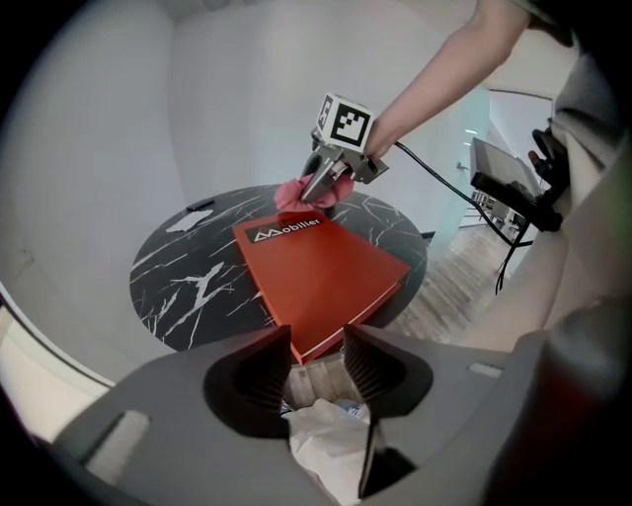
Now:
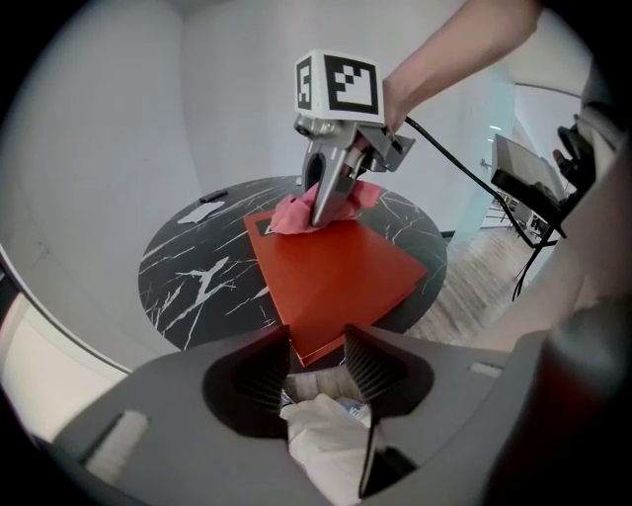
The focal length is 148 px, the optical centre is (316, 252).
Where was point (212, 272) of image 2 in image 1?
[209, 277]
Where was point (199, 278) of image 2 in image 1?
[196, 283]
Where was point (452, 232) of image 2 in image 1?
[432, 233]
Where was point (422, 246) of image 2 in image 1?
[403, 245]
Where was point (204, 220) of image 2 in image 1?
[194, 228]
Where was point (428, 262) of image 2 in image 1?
[409, 259]
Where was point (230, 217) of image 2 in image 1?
[220, 225]
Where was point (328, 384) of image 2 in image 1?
[324, 388]
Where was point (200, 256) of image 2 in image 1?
[195, 262]
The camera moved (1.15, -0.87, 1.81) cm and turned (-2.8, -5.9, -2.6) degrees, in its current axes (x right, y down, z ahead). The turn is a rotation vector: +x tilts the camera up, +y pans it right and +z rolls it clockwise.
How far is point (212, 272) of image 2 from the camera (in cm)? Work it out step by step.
In image 1: (209, 277)
Lens distortion: too large to triangulate
Depth by eye ≈ 19.7 cm
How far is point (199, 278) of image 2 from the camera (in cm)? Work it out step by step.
In image 1: (196, 283)
Lens distortion: too large to triangulate
Depth by eye ≈ 18.8 cm
